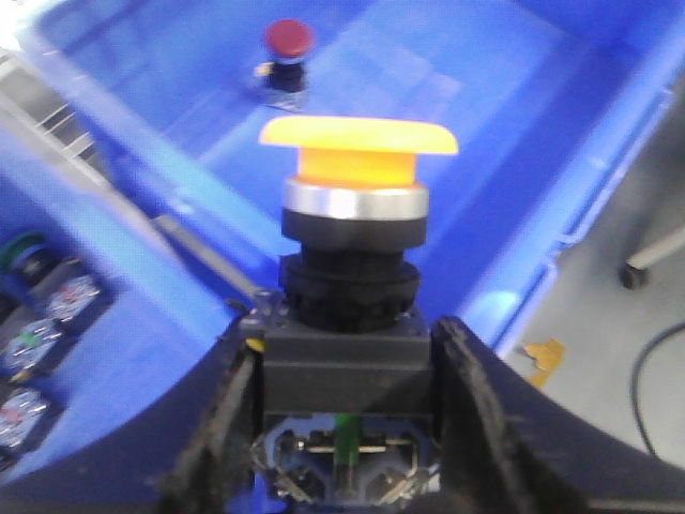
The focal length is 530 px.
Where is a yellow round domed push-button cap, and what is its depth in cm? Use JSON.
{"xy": [346, 152], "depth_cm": 10.3}
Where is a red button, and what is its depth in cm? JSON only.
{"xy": [289, 38], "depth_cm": 41.6}
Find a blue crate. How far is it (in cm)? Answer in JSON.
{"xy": [548, 88], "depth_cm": 51.1}
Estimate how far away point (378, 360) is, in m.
0.10
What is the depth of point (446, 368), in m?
0.10
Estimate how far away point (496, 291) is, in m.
0.25
